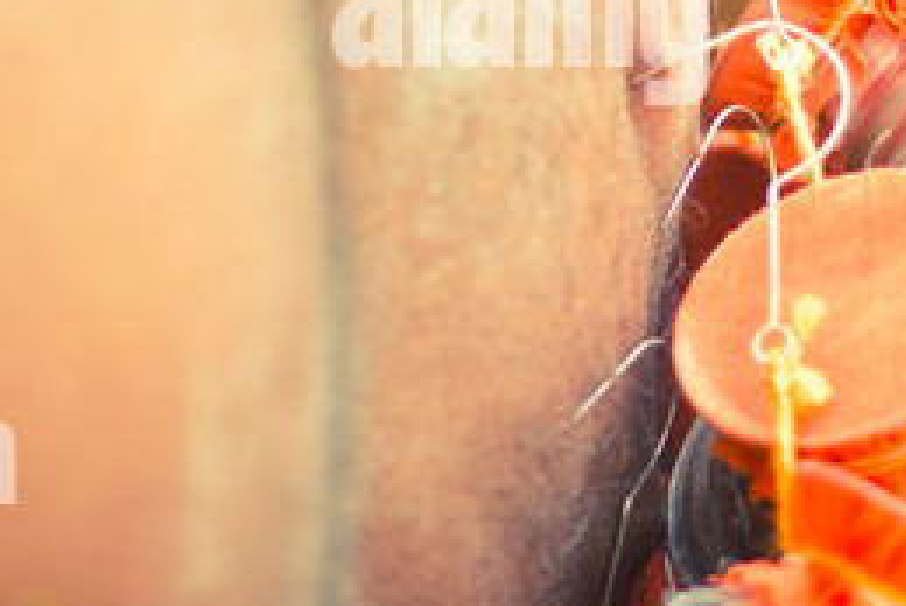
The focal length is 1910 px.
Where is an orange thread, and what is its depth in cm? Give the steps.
Position in the image: (792, 397)
Edges: (781, 541), (806, 295)
Size in pixels = √((806 - 781)² + (541 - 295)²) = 247 px
Physical size ≈ 3.6 cm
Distance from the camera = focal length × physical size / size in pixels = 1910 × 3.6 / 247 = 27.8 cm
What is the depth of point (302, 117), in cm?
24.5
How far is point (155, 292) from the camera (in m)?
0.23
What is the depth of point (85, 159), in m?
0.23
